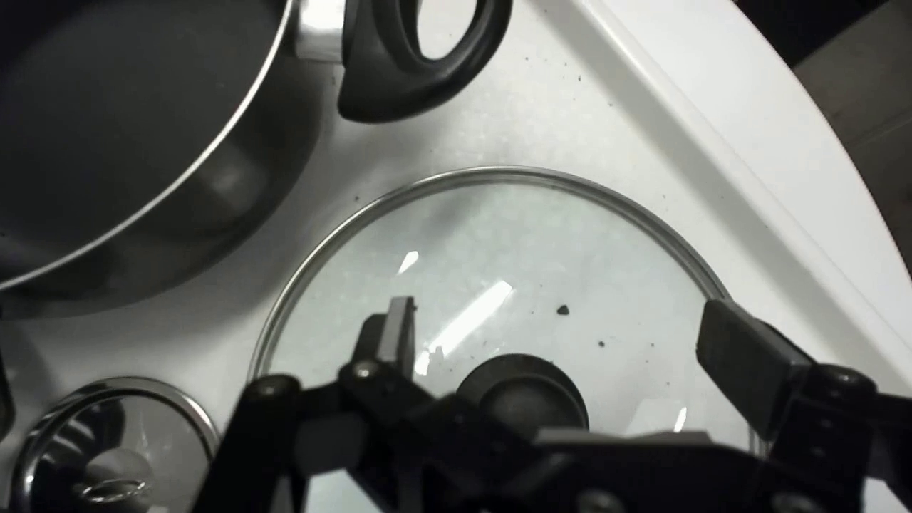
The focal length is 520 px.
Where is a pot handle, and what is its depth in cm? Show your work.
Position in the image: (397, 83)
Opposite edges: (342, 61), (487, 61)
Size in the image = 487 - 342 = 145 px
Real size ~ 4.9 cm
Distance = focal length * real size / size in the image = 520 * 4.9 / 145 = 17.6 cm
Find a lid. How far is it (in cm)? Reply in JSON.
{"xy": [118, 447], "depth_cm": 25.7}
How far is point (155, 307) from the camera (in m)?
0.27
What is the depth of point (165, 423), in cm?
26.0
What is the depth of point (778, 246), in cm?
26.0
